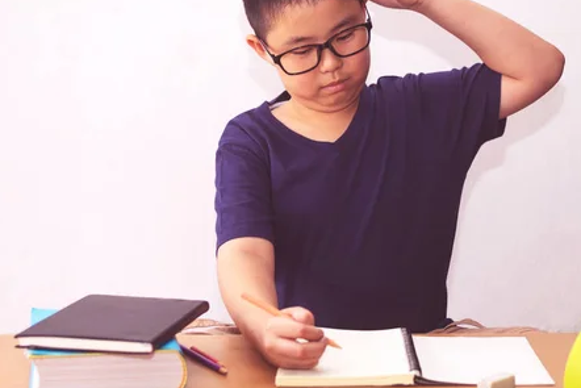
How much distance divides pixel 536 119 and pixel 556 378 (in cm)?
145

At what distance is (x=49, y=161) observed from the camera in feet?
8.20

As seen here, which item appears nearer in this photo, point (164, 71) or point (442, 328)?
point (442, 328)

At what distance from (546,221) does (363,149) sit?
39.6 inches

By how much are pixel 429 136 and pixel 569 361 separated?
2.63 feet

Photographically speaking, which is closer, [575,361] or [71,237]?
[575,361]

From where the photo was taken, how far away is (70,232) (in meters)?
2.52

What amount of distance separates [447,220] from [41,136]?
4.09 ft

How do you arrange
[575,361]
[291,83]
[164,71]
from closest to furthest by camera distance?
[575,361]
[291,83]
[164,71]

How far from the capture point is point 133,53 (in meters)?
2.47

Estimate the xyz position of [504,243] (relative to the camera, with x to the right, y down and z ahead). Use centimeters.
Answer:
(57, 13, 251)

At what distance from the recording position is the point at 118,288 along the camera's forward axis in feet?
8.31

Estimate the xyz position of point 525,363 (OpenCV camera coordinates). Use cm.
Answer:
(29, 21, 116)

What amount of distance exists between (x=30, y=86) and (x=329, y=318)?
1227 millimetres

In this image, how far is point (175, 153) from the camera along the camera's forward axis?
2485 mm

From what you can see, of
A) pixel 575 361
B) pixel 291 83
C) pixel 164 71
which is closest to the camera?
pixel 575 361

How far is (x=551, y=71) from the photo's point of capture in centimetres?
166

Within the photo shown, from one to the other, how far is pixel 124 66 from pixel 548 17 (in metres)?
1.12

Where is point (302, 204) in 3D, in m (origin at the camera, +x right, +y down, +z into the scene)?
(0.02, 0.02, 1.64)

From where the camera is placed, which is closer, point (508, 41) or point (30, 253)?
point (508, 41)

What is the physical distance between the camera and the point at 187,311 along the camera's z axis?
118cm

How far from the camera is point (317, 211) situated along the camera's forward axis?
1.65 metres

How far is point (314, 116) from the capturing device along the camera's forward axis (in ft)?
5.54
